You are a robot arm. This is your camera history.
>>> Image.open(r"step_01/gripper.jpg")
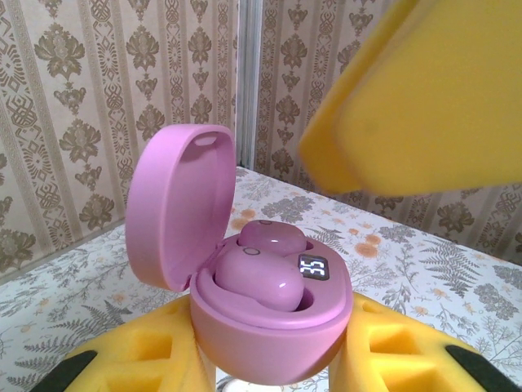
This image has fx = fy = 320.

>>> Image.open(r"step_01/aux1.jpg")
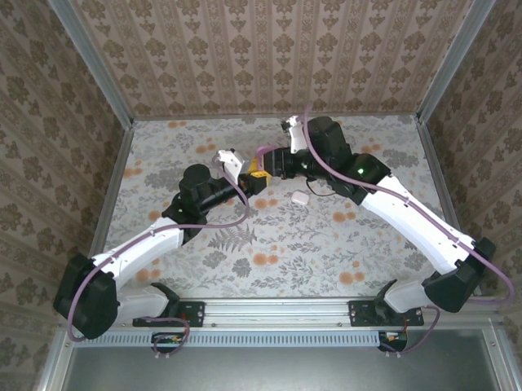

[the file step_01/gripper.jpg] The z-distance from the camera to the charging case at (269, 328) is 2.4 inches.
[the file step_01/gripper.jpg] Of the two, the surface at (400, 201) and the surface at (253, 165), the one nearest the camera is the surface at (400, 201).
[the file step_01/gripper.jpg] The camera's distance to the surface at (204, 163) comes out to 3.9 inches.
